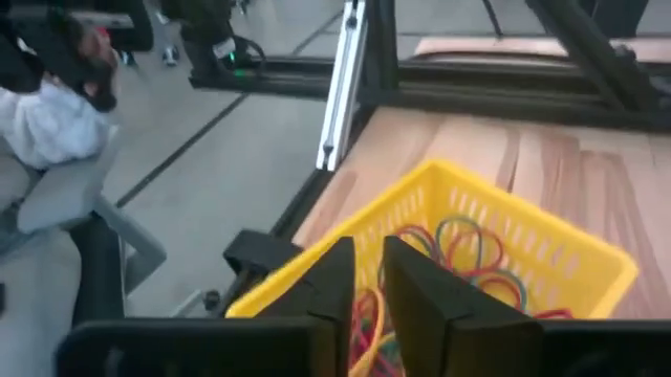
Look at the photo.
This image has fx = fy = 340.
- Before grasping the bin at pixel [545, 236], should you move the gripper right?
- Yep
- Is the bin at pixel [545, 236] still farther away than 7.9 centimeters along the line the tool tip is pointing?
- Nope
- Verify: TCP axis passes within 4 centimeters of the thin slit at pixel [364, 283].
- Nope
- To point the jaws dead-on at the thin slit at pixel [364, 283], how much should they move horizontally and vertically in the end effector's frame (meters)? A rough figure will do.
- Right by 0.01 meters, down by 0.07 meters.
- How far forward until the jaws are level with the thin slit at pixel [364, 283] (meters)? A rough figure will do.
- Approx. 0.08 meters.
